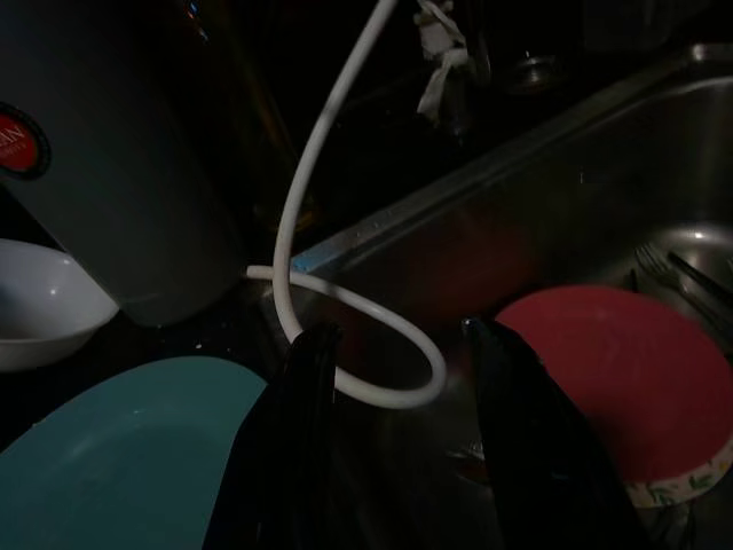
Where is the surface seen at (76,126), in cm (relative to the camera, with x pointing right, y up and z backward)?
(-16.7, 7.8, -26.4)

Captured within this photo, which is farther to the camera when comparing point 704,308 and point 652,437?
point 704,308

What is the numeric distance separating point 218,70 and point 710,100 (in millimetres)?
461

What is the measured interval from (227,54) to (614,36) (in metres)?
0.41

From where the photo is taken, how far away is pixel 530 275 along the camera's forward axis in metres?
0.51

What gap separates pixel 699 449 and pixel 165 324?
43.3 centimetres

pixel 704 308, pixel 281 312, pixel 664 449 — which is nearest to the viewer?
pixel 281 312

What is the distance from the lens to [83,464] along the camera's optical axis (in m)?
0.28

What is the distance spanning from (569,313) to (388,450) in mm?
234

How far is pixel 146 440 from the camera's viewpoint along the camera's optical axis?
279 millimetres

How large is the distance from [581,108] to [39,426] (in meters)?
0.52

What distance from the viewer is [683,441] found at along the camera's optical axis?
1.211 ft

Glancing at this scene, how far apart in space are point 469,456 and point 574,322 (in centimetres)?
17.5

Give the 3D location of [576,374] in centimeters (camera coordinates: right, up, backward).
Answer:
(20.1, -10.6, -44.1)

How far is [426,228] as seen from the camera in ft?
1.36

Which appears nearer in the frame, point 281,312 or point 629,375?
point 281,312

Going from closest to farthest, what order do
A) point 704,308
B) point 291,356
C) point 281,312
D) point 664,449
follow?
1. point 291,356
2. point 281,312
3. point 664,449
4. point 704,308

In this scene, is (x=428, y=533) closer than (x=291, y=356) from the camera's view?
No

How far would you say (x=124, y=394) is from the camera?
0.30m

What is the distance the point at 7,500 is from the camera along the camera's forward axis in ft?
0.88

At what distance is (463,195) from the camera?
42.3 centimetres

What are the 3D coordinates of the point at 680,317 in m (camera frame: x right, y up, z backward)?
(0.301, -0.052, -0.439)

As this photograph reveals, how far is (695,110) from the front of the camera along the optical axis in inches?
18.02
